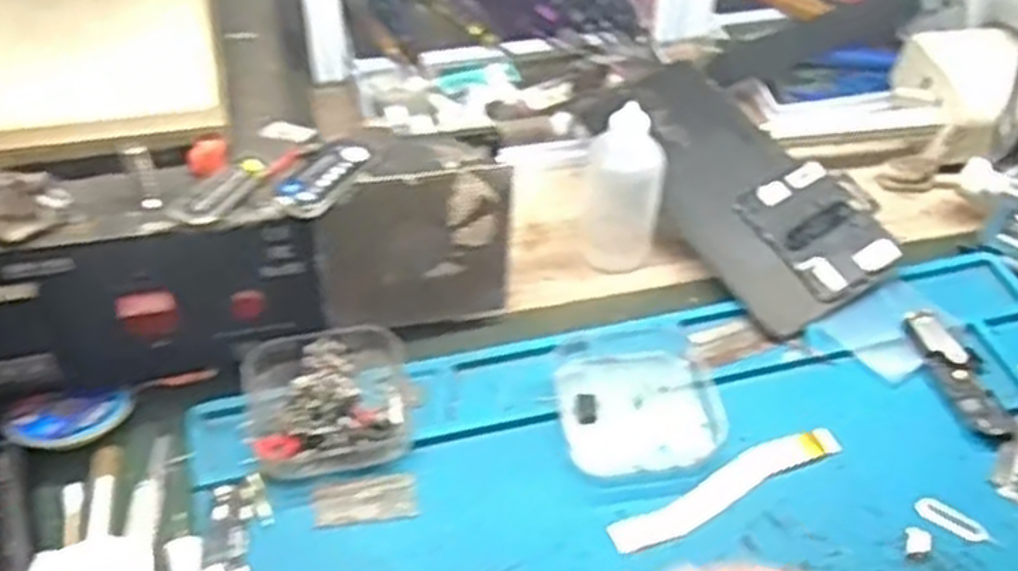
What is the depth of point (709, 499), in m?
0.399
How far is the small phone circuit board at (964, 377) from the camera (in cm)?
44.0
